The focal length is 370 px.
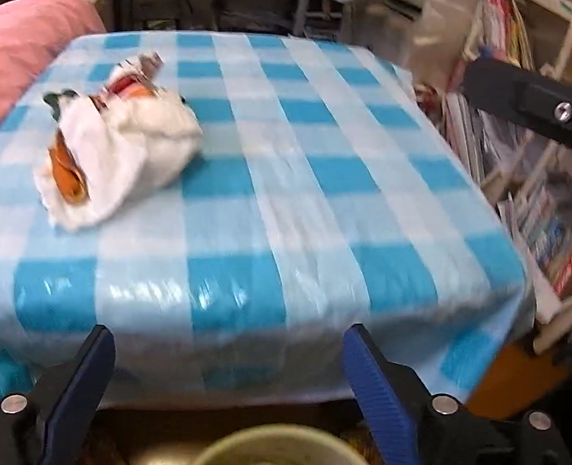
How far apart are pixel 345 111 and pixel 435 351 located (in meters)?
0.274

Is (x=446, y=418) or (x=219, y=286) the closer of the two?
(x=446, y=418)

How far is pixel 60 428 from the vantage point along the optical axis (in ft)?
0.203

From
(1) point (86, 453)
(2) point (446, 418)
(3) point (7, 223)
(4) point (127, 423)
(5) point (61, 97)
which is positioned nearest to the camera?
(2) point (446, 418)

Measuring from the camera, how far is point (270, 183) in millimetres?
291

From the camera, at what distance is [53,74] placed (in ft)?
1.192

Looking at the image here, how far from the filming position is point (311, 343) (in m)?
0.233

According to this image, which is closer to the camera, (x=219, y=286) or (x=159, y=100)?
(x=219, y=286)

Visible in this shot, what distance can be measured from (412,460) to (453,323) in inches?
9.02

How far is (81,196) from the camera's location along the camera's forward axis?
233 millimetres

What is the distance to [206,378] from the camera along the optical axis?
26.4 centimetres

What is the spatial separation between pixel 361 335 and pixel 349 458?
0.919 feet

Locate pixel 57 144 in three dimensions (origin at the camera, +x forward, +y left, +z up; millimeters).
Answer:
(241, 177, 71)

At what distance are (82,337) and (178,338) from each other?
0.061 metres

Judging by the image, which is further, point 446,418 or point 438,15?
point 438,15

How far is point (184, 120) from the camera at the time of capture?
26.4 centimetres

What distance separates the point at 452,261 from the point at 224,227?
176mm

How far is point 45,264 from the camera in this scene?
0.634ft

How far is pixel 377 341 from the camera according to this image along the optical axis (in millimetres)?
255

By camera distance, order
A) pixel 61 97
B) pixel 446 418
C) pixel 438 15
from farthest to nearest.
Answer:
pixel 438 15
pixel 61 97
pixel 446 418

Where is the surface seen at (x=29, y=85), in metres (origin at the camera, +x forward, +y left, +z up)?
(0.353, 0.318, 0.193)

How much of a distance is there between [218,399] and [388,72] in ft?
1.673

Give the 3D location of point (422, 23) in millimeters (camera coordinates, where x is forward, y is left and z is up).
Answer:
(810, -385, 544)
